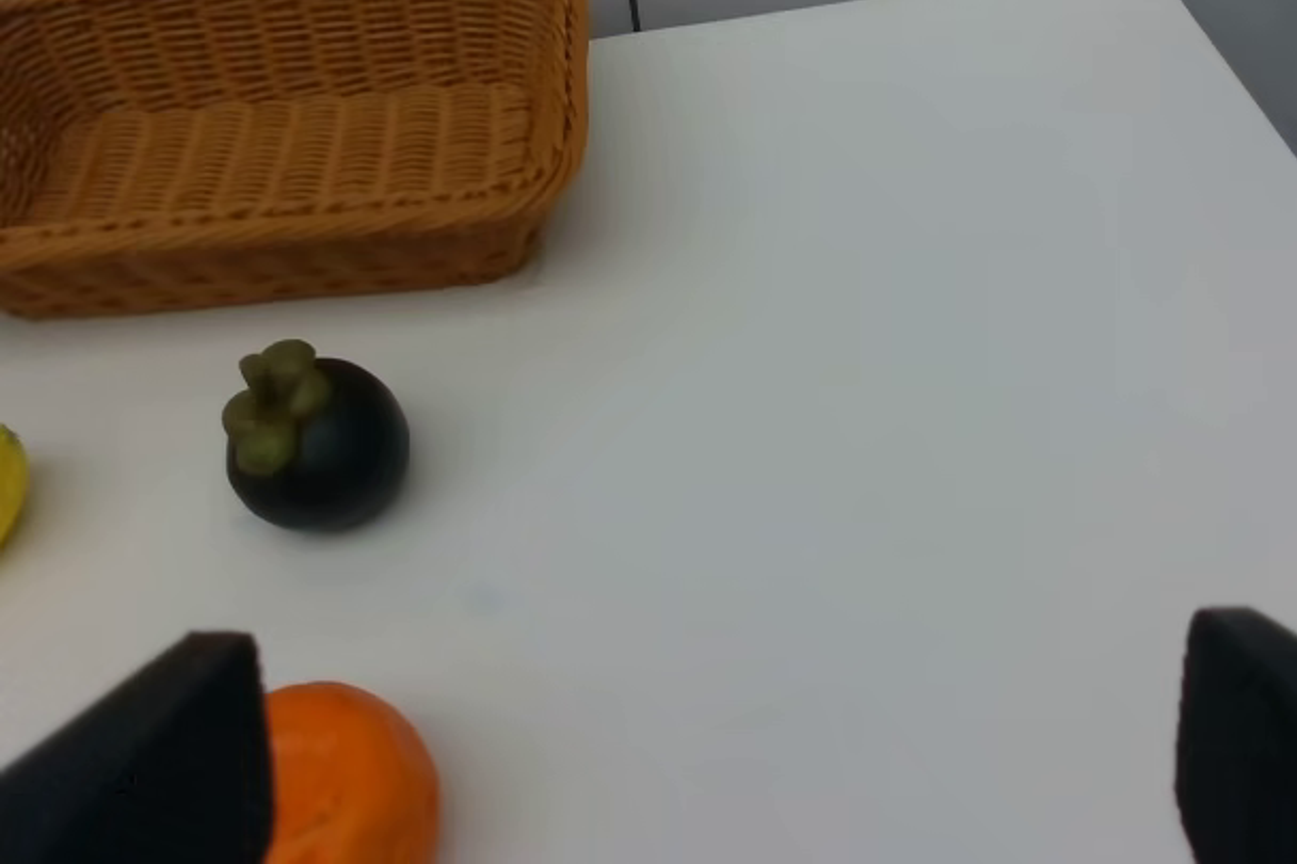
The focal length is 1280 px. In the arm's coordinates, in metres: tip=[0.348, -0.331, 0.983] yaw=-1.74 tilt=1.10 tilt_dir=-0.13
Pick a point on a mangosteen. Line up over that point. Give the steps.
Mangosteen: pixel (314, 427)
Where the gripper would land: below the image
Gap right in the image: about -0.146 m
Gap up in the image: about 0.217 m
Image right, in the arm's axes = (cos(yaw), sin(yaw)) = (cos(-1.74), sin(-1.74)) = (-0.168, -0.986)
Image up, in the arm's axes = (-sin(yaw), cos(yaw)) = (0.986, -0.168)
Move = gap right * image right + gap up * image up = -0.146 * (-0.168, -0.986) + 0.217 * (0.986, -0.168) = (0.238, 0.107) m
Goal = tip + move = (0.348, -0.331) + (0.238, 0.107) = (0.586, -0.224) m
Distance to move = sqrt(0.238^2 + 0.107^2) = 0.261 m
Lined up before moving (within 0.02 m)? 0.261 >= 0.02, so no
